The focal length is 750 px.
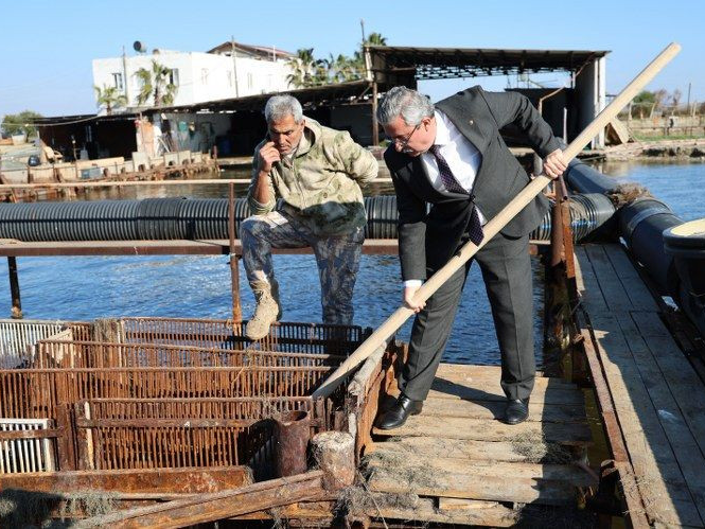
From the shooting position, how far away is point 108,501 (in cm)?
417

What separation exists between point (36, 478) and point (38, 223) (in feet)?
22.2

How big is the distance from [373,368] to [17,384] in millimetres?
2815

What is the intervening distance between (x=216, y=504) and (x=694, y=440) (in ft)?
7.92

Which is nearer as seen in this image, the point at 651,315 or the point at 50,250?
the point at 651,315

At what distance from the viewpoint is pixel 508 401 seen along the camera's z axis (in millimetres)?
4538

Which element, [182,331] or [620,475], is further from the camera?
[182,331]

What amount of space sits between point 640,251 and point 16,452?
6055mm

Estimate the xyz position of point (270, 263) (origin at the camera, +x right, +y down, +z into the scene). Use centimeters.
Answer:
(-61, -1, 551)

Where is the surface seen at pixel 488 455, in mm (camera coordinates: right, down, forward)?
(736, 1036, 4078)

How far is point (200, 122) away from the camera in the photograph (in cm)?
5000

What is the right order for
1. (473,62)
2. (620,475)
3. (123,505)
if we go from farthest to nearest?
(473,62) > (123,505) > (620,475)

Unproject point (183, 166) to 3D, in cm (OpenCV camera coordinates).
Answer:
(-914, -529, 4015)

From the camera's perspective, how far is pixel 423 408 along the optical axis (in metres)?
4.73

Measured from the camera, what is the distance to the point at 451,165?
4.01 meters

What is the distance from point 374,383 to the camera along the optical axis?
466 cm

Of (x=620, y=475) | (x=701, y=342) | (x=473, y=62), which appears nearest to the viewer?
(x=620, y=475)

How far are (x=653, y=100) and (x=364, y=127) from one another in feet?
132

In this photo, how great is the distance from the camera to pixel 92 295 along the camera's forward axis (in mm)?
15088

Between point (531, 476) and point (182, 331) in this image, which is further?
point (182, 331)

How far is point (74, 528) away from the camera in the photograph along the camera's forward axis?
12.3ft

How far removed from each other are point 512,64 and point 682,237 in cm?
3329

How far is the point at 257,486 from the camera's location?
379 cm
